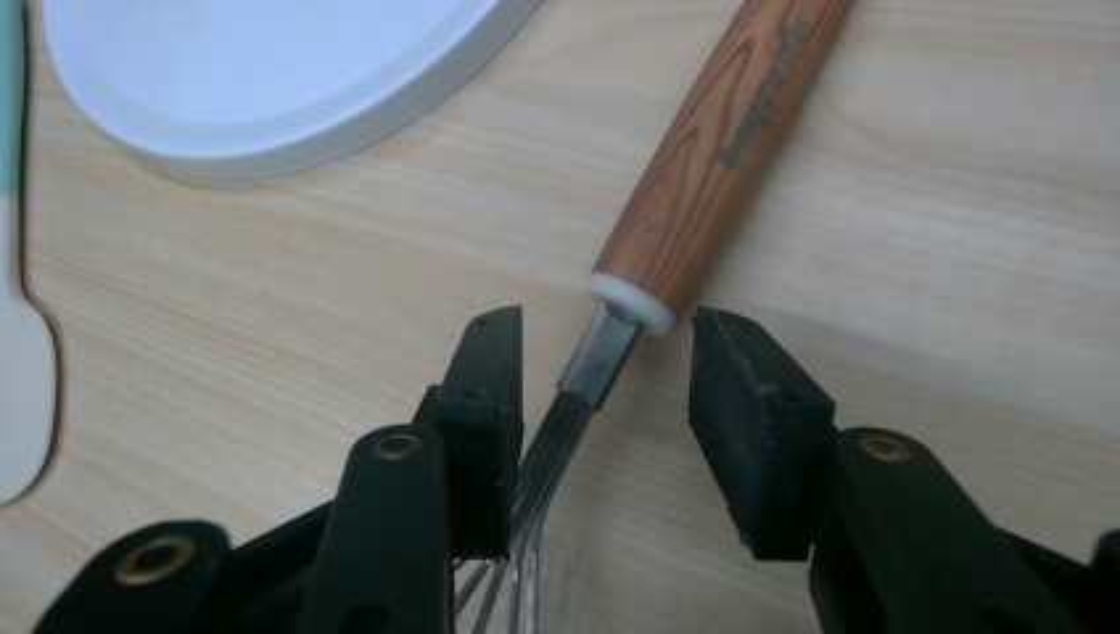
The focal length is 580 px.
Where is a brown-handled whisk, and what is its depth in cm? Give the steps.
Pixel: (693, 191)
Endpoints: (593, 281), (676, 322)
Size in the image = √((676 − 593)² + (322 − 281)²) = 93 px
True size ≈ 1.9 cm
Depth = focal length × true size ÷ size in the image = 580 × 1.9 ÷ 93 = 11.8 cm
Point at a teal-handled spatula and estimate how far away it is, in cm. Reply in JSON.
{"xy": [30, 379], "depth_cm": 18.3}
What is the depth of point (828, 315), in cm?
12.4
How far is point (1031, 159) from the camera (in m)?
0.12
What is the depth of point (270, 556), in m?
0.06
